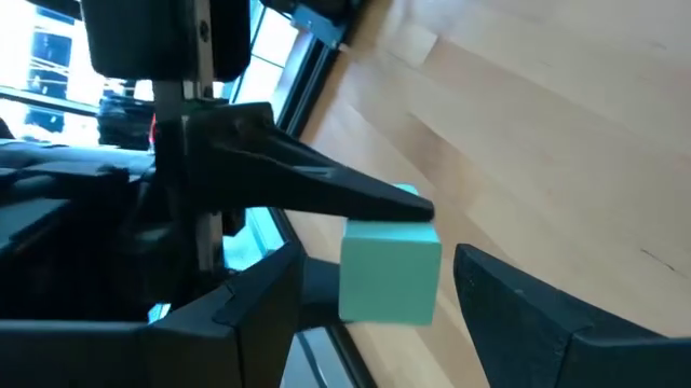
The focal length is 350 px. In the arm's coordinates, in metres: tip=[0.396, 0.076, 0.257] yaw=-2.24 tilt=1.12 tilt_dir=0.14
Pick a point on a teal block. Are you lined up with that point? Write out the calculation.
Teal block: at (389, 273)
Spot straight below the gripper: (380, 258)
Offset right in the image: about 0.005 m
Offset up in the image: about -0.005 m
Image right, in the arm's axes = (cos(yaw), sin(yaw)) = (cos(-2.24), sin(-2.24)) = (-0.620, -0.784)
Image up, in the arm's axes = (-sin(yaw), cos(yaw)) = (0.784, -0.620)
Move = offset right * image right + offset up * image up = 0.005 * (-0.620, -0.784) + (-0.005) * (0.784, -0.620) = (-0.007, -0.001) m
Target = tip + move = (0.396, 0.076) + (-0.007, -0.001) = (0.389, 0.075) m
Distance to move = sqrt((-0.007)^2 + (-0.001)^2) = 0.007 m
Lined up (within 0.02 m)? 0.007 < 0.02, so yes
